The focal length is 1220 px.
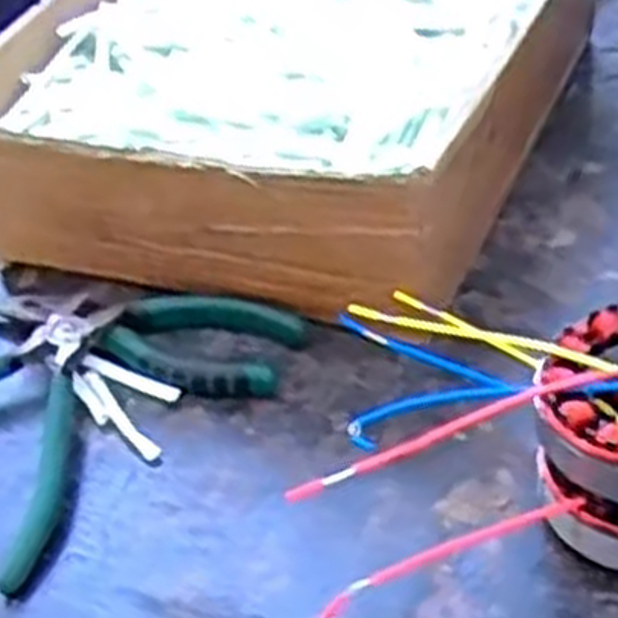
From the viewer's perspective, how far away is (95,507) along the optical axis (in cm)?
49.2

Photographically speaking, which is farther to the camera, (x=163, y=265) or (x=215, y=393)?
(x=163, y=265)

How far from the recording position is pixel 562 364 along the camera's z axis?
43.5 cm

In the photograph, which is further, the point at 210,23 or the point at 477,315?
the point at 210,23

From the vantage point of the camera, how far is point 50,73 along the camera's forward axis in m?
0.614

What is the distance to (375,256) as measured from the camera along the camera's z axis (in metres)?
0.524

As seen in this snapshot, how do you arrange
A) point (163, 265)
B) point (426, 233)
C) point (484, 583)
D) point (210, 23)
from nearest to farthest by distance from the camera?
1. point (484, 583)
2. point (426, 233)
3. point (163, 265)
4. point (210, 23)

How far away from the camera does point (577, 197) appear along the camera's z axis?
2.017 feet

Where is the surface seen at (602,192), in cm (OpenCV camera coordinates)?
(14.8, -5.9, 61.4)

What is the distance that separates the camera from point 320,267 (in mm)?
541

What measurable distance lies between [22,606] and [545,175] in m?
0.343

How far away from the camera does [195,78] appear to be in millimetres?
578

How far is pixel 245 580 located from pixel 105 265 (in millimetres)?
215

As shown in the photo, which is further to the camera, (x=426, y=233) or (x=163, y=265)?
(x=163, y=265)

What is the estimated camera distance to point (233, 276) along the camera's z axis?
56.8 cm

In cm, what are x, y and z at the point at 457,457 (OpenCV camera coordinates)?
(6.1, 6.1, 49.2)

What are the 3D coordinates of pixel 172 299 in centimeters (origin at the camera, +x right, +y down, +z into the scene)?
(-6.2, -0.4, 56.1)

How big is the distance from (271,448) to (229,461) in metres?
0.018

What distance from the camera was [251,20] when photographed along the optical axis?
2.080 feet

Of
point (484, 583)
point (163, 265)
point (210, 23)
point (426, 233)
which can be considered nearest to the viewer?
point (484, 583)

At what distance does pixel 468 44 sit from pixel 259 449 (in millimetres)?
245

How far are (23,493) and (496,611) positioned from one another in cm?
19.5

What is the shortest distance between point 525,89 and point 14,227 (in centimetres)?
25.9
